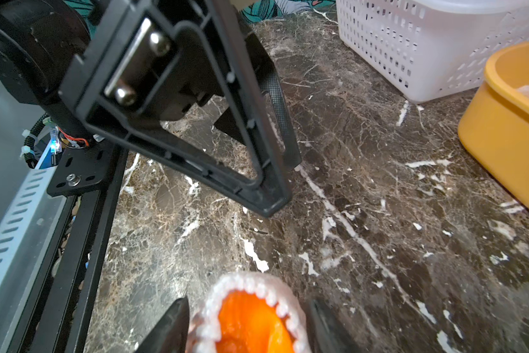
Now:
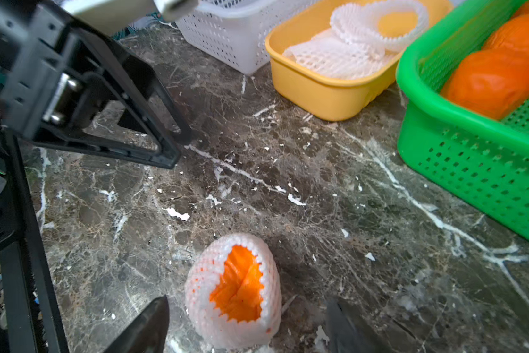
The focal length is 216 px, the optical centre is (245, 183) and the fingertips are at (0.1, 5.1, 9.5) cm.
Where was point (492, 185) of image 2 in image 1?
out of view
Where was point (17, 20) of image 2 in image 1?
out of view
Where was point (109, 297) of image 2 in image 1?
[142, 317]
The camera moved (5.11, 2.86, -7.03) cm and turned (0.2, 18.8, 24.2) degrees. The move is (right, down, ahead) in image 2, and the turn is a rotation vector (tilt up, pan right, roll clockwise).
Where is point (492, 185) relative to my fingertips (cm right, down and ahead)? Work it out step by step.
Same point in image 1: out of view, so can't triangulate
Depth ≈ 17.8 cm
Right of the camera ≈ 20.5 cm
Down from the camera ≈ 0.1 cm
Offset = (right, down, depth) - fingertips = (20.5, 0.1, 17.8) - (0.1, 5.1, 9.5) = (20.4, -5.0, 8.3) cm
Between the fingers? no
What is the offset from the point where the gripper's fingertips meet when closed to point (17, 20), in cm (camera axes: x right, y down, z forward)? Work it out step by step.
Same point in image 1: out of view, so can't triangulate
Depth ≈ 13.3 cm
Right of the camera ≈ -14.1 cm
Down from the camera ≈ -9.4 cm
Offset = (right, down, depth) - fingertips = (-14.1, -9.4, 13.3) - (0.1, 5.1, 9.5) = (-14.2, -14.5, 3.8) cm
Between the fingers? no
